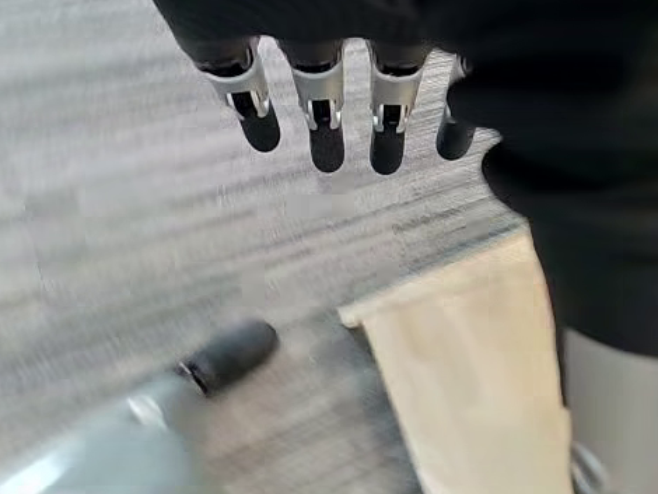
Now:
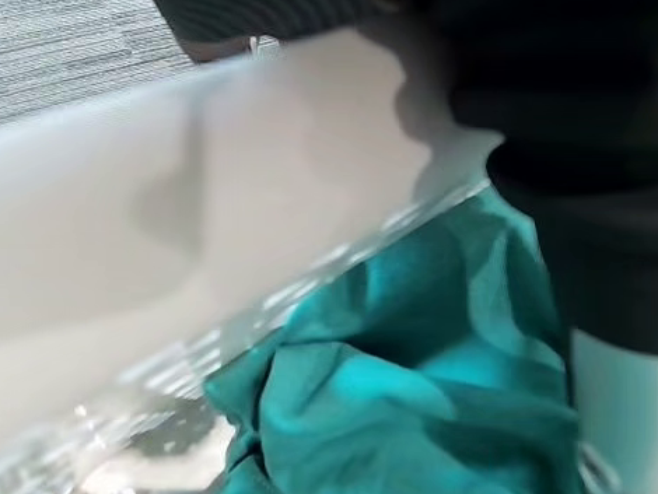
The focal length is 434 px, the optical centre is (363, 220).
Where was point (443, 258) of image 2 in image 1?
out of view
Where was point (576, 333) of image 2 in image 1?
on the gripper
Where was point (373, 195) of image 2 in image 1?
out of view
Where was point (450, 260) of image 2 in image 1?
out of view
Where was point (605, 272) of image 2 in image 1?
on the gripper
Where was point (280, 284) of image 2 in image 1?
out of view
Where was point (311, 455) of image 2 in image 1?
out of view
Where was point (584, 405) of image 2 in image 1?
on the gripper
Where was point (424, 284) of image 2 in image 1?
out of view
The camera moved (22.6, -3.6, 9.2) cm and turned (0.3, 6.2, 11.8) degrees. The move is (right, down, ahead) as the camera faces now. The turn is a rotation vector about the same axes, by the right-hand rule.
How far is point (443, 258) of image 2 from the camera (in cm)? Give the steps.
Match in image 1: out of view, so can't triangulate
Depth by eye ~ 12.7 cm
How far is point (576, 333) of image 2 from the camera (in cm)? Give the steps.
Match in image 1: it moves with the camera, so can't triangulate
Depth by eye ~ 6.6 cm
